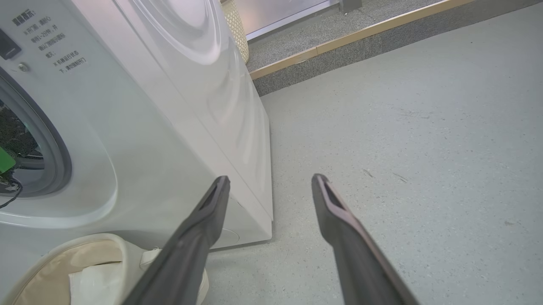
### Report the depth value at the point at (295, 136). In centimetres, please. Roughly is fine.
69 cm

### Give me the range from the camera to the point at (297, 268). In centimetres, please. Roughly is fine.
42 cm

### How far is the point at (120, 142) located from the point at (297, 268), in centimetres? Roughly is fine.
38 cm

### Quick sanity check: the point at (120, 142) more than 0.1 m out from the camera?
Yep

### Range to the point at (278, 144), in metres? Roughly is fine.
0.69 m

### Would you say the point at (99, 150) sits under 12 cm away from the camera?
Nope

